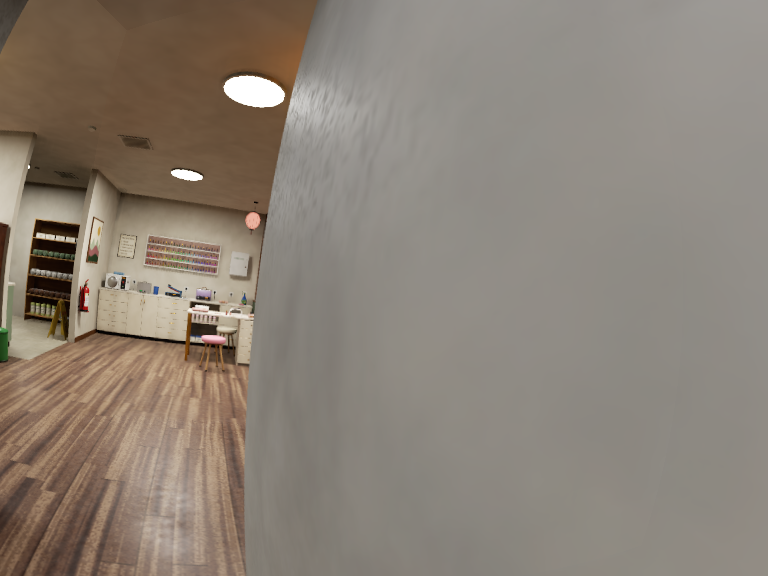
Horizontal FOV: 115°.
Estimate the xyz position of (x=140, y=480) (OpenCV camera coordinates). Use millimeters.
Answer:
(-1471, 1163, 1769)

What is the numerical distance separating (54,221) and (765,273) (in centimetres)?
834.6

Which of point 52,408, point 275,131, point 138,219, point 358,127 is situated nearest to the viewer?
point 358,127

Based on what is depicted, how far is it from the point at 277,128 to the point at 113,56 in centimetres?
168.2

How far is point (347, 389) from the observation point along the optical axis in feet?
1.202

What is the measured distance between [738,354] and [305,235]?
1.961 ft

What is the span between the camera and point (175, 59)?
2051mm

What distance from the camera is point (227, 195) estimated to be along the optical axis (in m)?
6.099

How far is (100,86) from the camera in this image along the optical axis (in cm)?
227.0

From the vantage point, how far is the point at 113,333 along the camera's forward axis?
5793mm

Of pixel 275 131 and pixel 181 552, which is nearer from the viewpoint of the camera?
pixel 181 552

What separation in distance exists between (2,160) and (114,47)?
117.55 inches

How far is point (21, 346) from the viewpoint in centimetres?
350.5

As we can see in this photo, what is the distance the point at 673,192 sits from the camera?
0.108 metres

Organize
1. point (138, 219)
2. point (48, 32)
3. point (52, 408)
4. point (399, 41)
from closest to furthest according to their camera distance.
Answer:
point (399, 41) → point (48, 32) → point (52, 408) → point (138, 219)

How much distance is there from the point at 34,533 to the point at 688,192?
2.219 meters

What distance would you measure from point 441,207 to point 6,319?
5821 mm

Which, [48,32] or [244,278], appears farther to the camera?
[244,278]

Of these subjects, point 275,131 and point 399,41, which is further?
point 275,131

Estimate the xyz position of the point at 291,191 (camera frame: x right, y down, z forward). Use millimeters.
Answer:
(-207, -216, 816)

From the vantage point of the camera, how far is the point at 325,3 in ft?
3.209

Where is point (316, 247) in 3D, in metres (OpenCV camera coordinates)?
(-0.097, -0.058, 0.540)

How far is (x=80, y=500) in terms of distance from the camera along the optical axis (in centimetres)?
134.5
